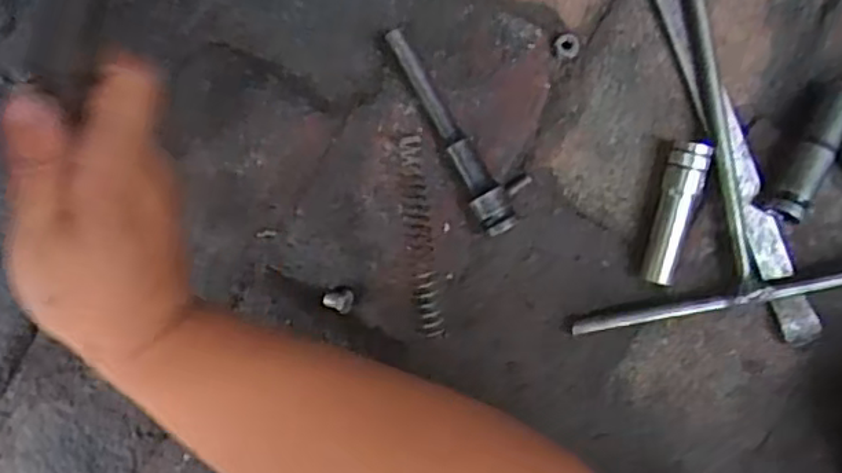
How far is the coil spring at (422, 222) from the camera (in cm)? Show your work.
Edges: (408, 133), (430, 336)
Physical size ≈ 11.8 cm
Size in the image = √((430 − 408)² + (336 − 133)²) = 204 px
Focal length ≈ 770 px
Distance = focal length × physical size / size in the image = 770 × 11.8 / 204 = 44.5 cm
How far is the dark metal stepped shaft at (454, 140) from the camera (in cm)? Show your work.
Edges: (389, 30), (514, 225)
Physical size ≈ 13.1 cm
Size in the image = √((514 − 389)² + (225 − 30)²) = 232 px
Distance = focal length × physical size / size in the image = 770 × 13.1 / 232 = 43.5 cm
